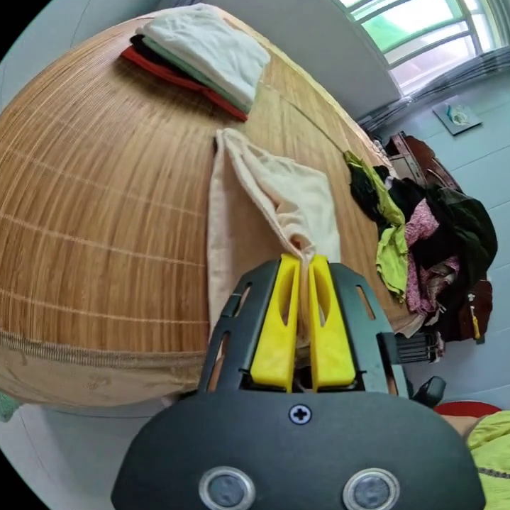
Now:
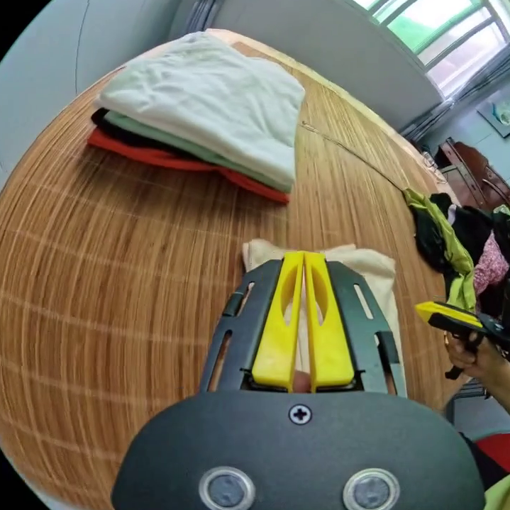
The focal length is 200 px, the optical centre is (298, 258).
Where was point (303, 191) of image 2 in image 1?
[257, 122]
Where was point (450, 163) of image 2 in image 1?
[398, 152]
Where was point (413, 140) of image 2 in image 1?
[367, 129]
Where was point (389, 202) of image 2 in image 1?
[329, 156]
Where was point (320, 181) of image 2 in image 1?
[271, 119]
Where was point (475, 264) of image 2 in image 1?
[407, 220]
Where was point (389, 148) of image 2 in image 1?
[338, 122]
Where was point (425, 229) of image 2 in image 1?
[360, 181]
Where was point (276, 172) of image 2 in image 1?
[241, 95]
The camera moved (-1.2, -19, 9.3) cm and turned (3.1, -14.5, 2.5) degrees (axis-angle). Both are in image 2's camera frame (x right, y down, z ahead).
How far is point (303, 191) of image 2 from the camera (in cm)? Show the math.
Match in image 1: (257, 122)
Lens distortion: too large to triangulate
Estimated depth ≈ 35.6 cm
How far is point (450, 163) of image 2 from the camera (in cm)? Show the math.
Match in image 1: (398, 152)
Lens distortion: too large to triangulate
Estimated depth ≈ 159.7 cm
